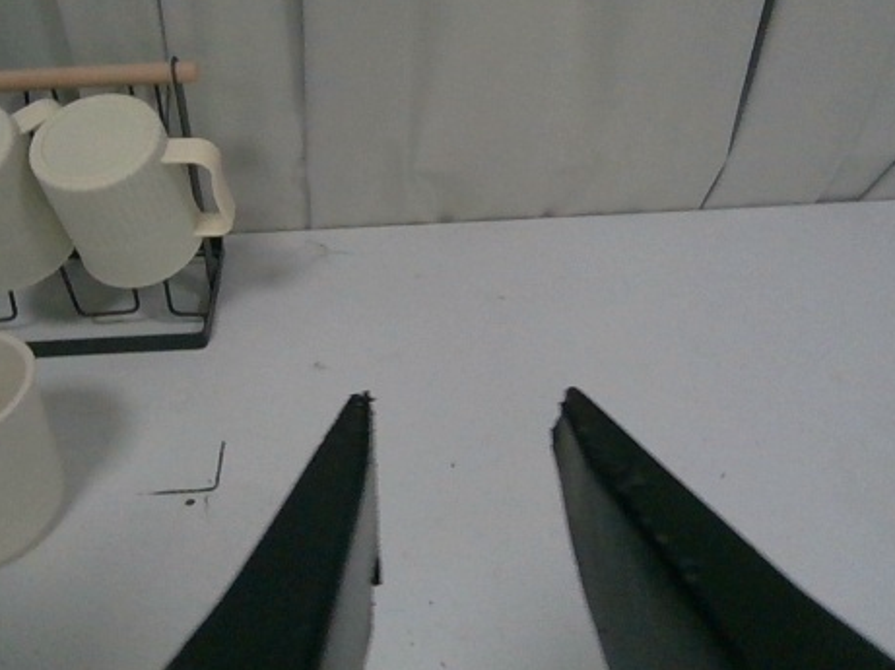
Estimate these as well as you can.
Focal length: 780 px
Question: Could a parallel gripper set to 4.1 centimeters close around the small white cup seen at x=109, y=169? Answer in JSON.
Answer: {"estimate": false}

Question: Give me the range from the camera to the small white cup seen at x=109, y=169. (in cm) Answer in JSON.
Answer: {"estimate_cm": 41.9}

